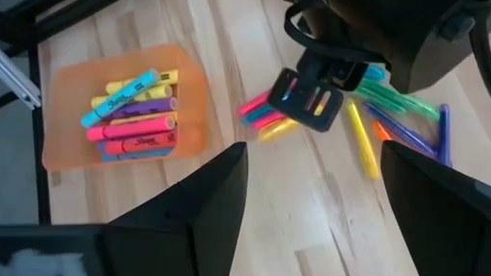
From fingertips to the orange bin at 57,141, what's the distance (millimetres)?
Answer:
I'd put it at 397 mm.
